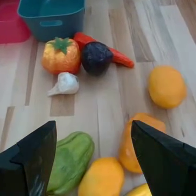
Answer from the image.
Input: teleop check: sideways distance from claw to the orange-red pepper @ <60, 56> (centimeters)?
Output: 4.2 centimeters left
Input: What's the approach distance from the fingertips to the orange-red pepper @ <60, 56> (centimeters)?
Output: 23.7 centimeters
